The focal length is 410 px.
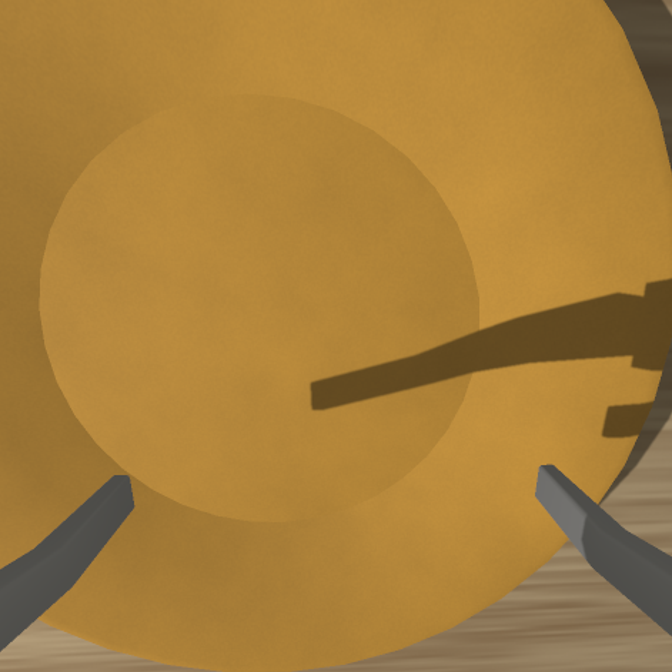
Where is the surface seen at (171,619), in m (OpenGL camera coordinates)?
(-0.055, -0.096, -0.136)

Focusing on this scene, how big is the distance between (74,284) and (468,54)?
0.121 metres

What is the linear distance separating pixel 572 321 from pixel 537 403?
2.7 centimetres

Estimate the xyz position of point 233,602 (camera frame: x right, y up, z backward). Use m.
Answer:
(-0.035, -0.092, -0.138)

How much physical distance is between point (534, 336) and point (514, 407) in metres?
0.023

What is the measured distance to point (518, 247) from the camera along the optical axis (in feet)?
0.381

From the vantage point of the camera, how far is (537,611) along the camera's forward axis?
156 millimetres

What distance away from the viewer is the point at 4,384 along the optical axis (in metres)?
0.126

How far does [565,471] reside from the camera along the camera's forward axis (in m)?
0.123

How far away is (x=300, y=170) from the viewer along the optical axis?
0.116m

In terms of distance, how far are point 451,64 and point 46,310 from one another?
0.422ft

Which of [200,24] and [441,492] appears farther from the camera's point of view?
[441,492]

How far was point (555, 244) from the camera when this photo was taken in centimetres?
11.3

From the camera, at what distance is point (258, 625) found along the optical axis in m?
0.137

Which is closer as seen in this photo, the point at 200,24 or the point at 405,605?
the point at 200,24

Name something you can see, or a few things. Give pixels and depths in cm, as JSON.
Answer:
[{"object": "plate", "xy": [298, 288], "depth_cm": 12.3}]

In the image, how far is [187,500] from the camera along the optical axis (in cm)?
13.9
